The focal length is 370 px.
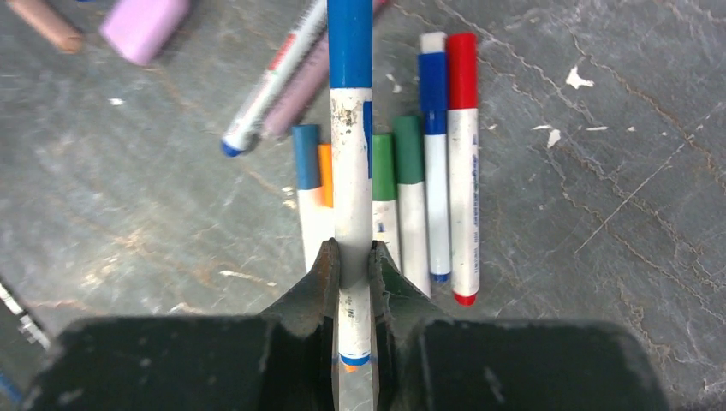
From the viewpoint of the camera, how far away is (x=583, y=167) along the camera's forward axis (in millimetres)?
162

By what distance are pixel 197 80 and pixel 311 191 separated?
0.08 m

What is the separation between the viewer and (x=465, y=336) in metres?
0.03

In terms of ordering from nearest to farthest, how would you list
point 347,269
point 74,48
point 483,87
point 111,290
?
point 347,269 → point 483,87 → point 74,48 → point 111,290

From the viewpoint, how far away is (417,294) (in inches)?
3.61

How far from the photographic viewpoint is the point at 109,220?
220 millimetres

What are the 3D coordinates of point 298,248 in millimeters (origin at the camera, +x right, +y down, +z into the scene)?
(-34, 23, 199)

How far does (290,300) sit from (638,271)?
0.543 feet

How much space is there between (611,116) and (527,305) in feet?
0.31

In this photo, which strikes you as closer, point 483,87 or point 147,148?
point 483,87

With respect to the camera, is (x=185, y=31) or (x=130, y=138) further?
(x=130, y=138)

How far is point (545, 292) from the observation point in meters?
0.18

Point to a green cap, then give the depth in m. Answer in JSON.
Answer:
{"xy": [408, 150], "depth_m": 0.166}

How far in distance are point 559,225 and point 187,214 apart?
19.3 cm

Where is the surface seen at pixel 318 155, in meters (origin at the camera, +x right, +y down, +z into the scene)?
(-0.021, -0.025, 0.179)

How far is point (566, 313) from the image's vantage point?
0.18 metres

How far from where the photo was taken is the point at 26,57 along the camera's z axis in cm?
20.3

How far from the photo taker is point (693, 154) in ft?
0.50

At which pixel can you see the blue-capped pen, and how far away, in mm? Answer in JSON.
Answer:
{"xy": [351, 197], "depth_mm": 135}

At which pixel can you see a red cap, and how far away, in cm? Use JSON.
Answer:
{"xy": [461, 60], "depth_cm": 15.2}
